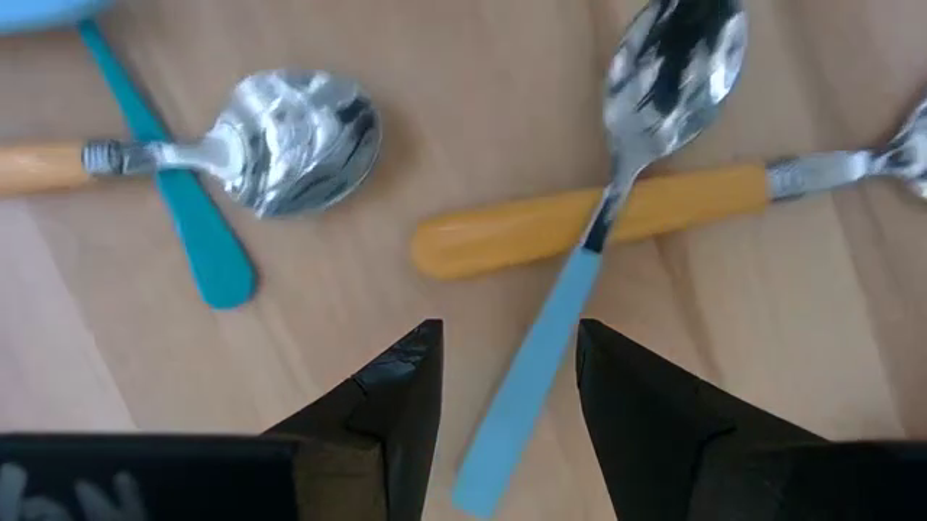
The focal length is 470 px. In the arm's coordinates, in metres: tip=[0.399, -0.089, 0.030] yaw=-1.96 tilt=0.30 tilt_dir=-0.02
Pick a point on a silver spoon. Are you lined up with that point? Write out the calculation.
Silver spoon: at (674, 71)
Where the gripper would land: (512, 321)
Offset right in the picture: about 0.038 m
Offset up in the picture: about 0.064 m
Picture right, in the arm's axes = (cos(yaw), sin(yaw)) = (cos(-1.96), sin(-1.96)) = (-0.379, -0.925)
Picture up, in the arm's axes = (-sin(yaw), cos(yaw)) = (0.925, -0.379)
Move = offset right * picture right + offset up * picture up = 0.038 * (-0.379, -0.925) + 0.064 * (0.925, -0.379) = (0.045, -0.059) m
New position = tip + move = (0.399, -0.089) + (0.045, -0.059) = (0.444, -0.148) m
Length of the move = sqrt(0.045^2 + (-0.059)^2) = 0.074 m
Lined up (within 0.02 m)? 0.074 >= 0.02, so no
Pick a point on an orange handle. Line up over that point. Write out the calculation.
Orange handle: at (39, 167)
Where the gripper would land: (512, 321)
Offset right in the picture: about -0.145 m
Offset up in the picture: about 0.046 m
Picture right, in the arm's axes = (cos(yaw), sin(yaw)) = (cos(-1.96), sin(-1.96)) = (-0.379, -0.925)
Picture up, in the arm's axes = (-sin(yaw), cos(yaw)) = (0.925, -0.379)
Move = offset right * picture right + offset up * picture up = -0.145 * (-0.379, -0.925) + 0.046 * (0.925, -0.379) = (0.098, 0.117) m
New position = tip + move = (0.399, -0.089) + (0.098, 0.117) = (0.497, 0.028) m
Length of the move = sqrt(0.098^2 + 0.117^2) = 0.153 m
Lined up before the move (within 0.02 m)? 0.153 >= 0.02, so no
